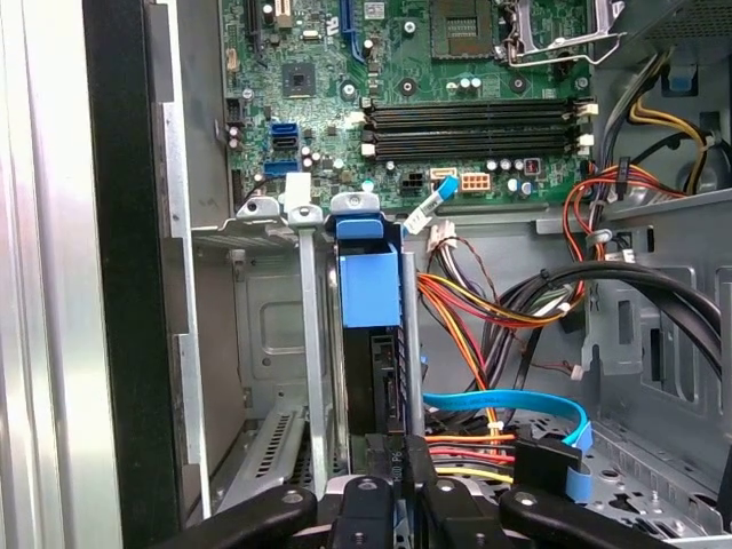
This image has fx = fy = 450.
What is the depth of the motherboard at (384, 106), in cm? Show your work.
Actual size ≈ 22.8 cm
Opposite edges: (227, 106), (580, 106)
Size in the image = 580 − 227 = 353 px
Distance from the camera = focal length × actual size ÷ size in the image = 450 × 22.8 ÷ 353 = 29.1 cm
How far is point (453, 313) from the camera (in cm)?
25.0
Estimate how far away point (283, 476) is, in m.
0.21
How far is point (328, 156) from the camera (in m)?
0.30
